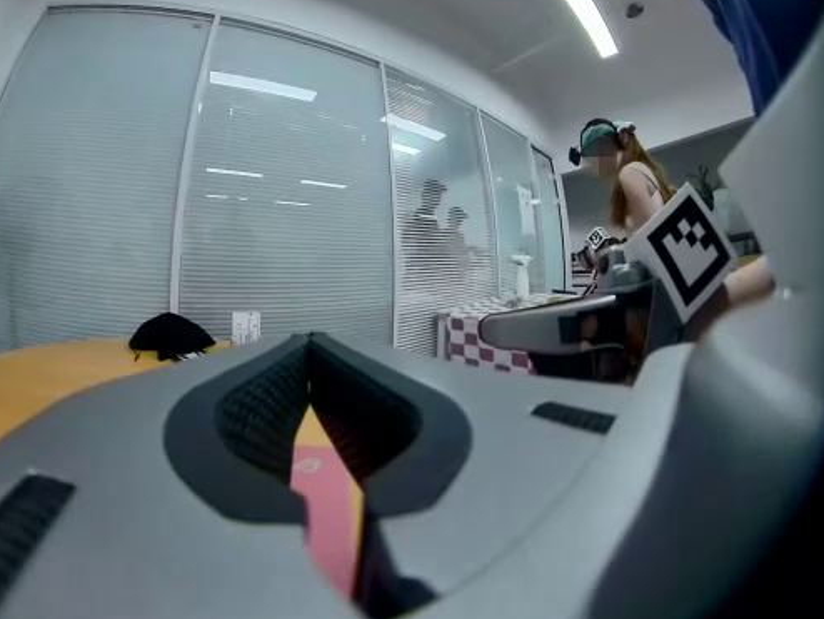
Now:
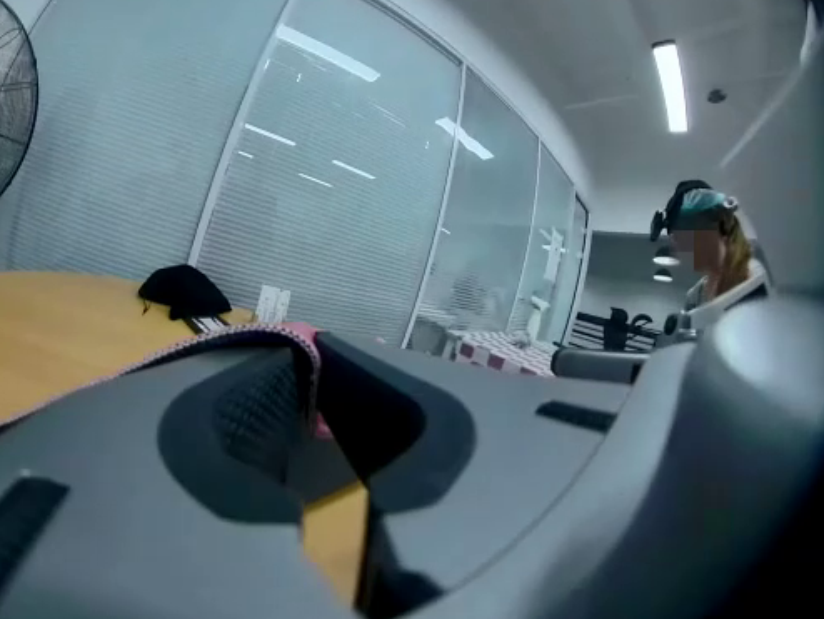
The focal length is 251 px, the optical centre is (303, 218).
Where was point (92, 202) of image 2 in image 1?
[77, 276]
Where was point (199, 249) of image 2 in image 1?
[177, 295]
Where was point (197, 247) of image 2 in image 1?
[175, 294]
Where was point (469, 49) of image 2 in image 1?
[384, 48]
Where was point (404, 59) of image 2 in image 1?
[324, 75]
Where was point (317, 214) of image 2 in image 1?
[276, 237]
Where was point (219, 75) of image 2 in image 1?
[159, 138]
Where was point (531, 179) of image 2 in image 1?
[480, 146]
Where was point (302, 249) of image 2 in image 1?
[271, 272]
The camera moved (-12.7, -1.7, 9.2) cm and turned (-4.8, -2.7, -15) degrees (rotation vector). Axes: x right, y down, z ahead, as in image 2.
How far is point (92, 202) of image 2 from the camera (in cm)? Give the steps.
Same point in image 1: (77, 276)
Lens distortion: too large to triangulate
Estimated depth ≈ 72.3 cm
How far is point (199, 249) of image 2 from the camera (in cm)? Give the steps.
Same point in image 1: (177, 295)
Lens distortion: too large to triangulate
Estimated depth ≈ 84.3 cm
